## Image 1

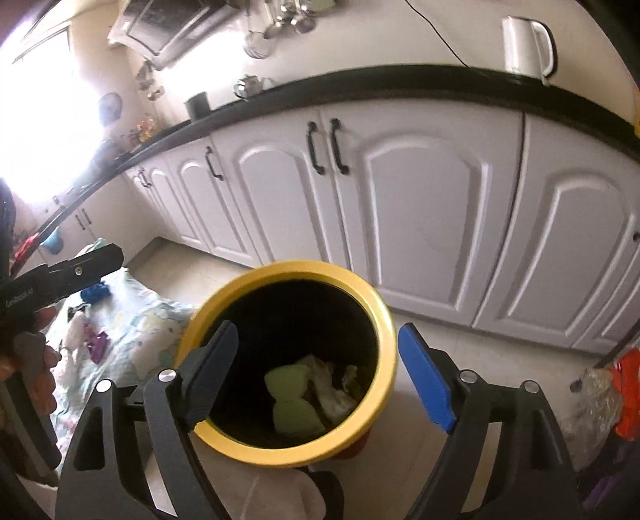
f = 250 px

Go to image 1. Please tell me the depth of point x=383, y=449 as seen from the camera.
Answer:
49 centimetres
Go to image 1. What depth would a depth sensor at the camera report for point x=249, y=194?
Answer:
73 centimetres
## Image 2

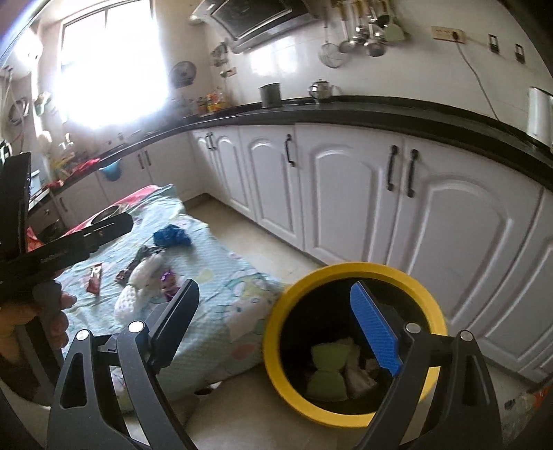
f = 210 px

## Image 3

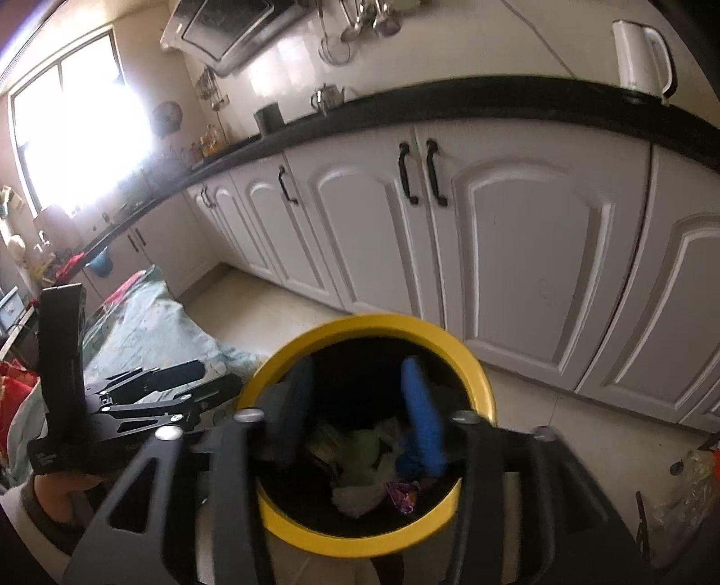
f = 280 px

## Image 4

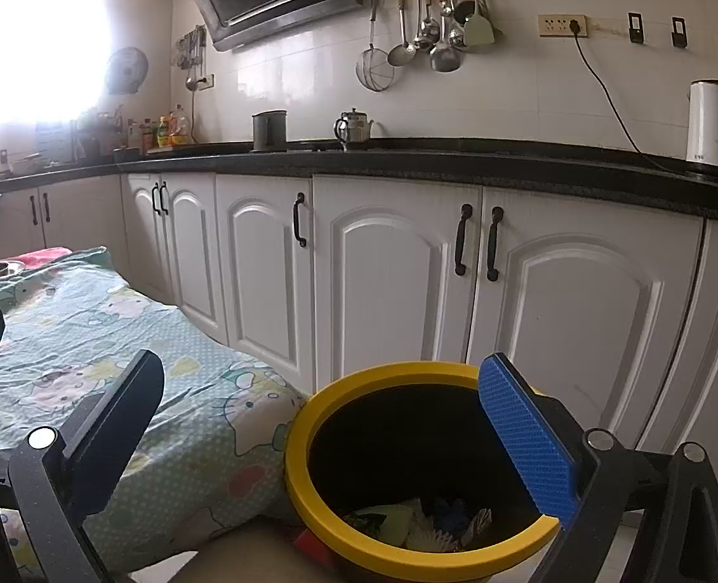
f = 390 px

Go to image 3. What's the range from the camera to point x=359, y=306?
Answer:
91 centimetres
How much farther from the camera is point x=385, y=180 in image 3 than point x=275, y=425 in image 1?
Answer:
16 centimetres
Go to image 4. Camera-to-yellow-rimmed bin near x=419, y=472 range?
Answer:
47 centimetres
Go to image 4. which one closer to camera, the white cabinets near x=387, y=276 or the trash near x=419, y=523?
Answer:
the trash
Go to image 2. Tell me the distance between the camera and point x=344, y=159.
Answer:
60 centimetres
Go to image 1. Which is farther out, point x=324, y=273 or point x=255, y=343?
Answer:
point x=255, y=343
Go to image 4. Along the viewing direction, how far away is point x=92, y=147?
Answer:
169 centimetres
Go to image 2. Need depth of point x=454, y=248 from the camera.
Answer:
41 centimetres
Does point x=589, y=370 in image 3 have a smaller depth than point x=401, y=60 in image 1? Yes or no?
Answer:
yes
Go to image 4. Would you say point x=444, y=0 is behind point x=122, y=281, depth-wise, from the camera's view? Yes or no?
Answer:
yes
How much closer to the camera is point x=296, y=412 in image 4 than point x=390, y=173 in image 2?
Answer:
14 centimetres
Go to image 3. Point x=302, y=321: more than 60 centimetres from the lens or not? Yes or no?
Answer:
yes
